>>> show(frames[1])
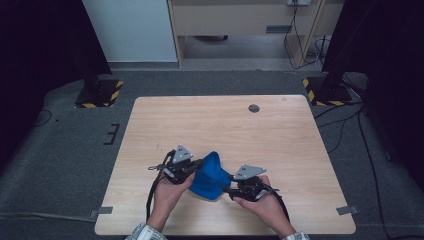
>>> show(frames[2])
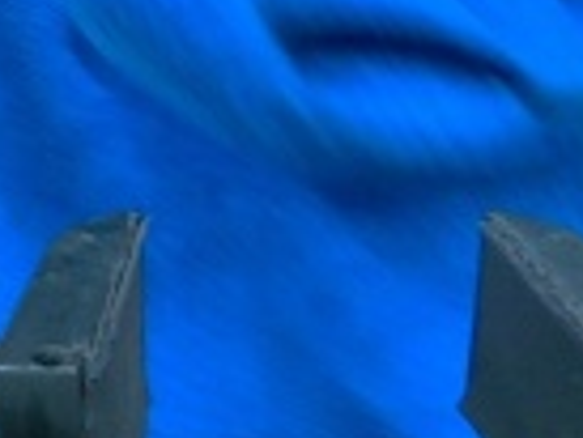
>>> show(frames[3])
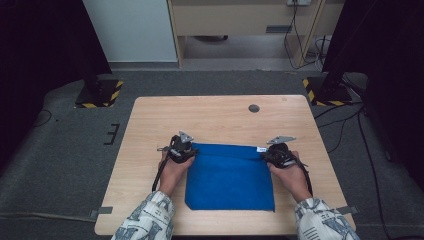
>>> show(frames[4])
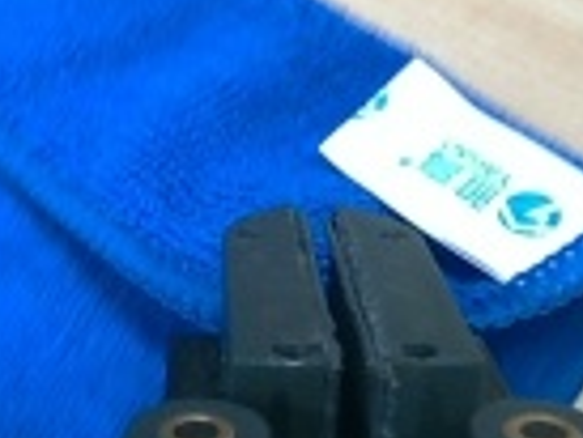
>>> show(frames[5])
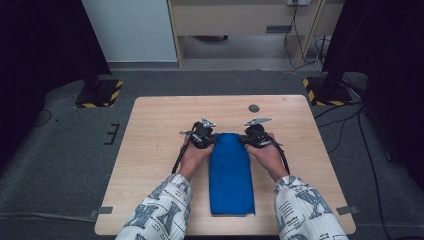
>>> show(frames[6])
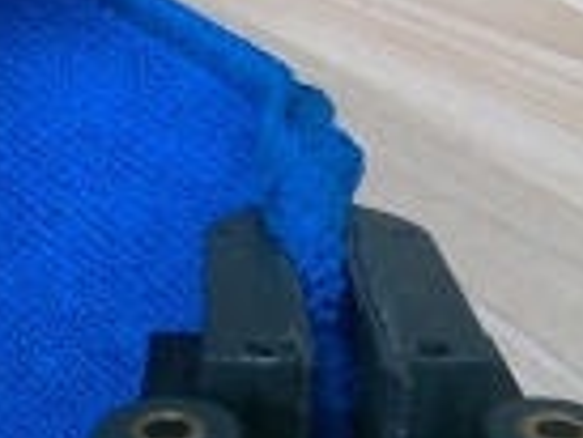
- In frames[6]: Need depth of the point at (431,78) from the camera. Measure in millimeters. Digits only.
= 184
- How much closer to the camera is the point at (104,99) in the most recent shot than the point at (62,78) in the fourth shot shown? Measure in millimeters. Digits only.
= 27
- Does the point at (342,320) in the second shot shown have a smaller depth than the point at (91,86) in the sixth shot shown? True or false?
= False
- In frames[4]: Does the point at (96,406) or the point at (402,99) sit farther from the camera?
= point at (402,99)
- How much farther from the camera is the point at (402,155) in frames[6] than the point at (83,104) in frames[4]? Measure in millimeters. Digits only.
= 26
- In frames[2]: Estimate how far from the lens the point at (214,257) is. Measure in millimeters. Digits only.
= 158
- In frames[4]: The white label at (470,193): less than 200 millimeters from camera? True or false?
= True
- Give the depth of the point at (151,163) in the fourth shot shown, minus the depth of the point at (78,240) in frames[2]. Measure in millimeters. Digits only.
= 46
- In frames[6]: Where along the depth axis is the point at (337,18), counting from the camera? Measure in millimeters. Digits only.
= 192
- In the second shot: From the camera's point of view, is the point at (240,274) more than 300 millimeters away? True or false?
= False
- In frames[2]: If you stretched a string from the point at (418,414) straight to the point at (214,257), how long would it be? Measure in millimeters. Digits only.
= 43
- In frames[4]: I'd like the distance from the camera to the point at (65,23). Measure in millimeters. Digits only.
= 161
